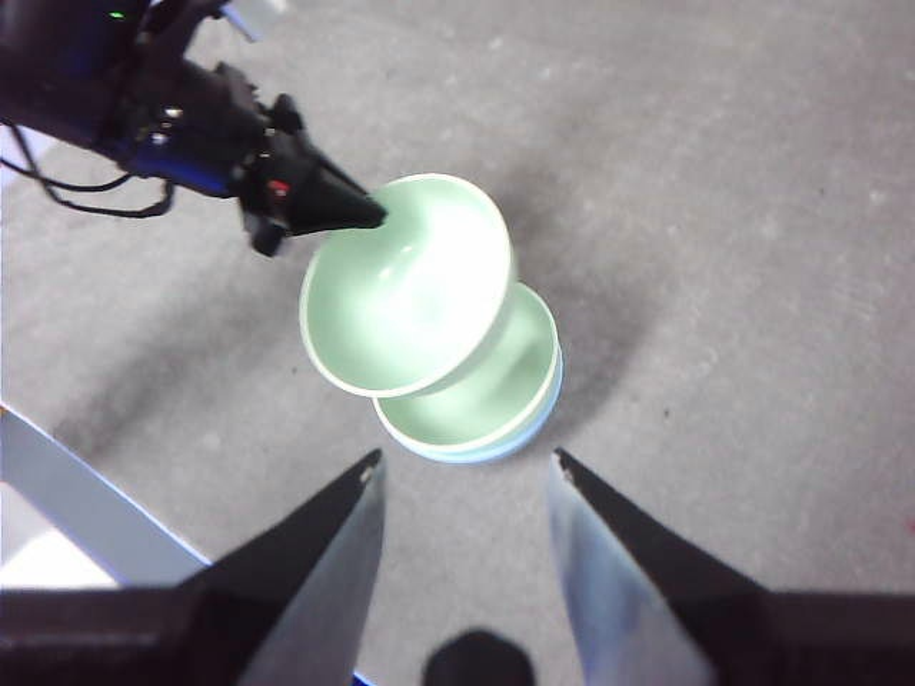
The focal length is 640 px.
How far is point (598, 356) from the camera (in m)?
0.491
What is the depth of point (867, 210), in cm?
50.6
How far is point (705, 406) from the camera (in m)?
0.453
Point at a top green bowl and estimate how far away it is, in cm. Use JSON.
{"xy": [402, 296], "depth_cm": 42.1}
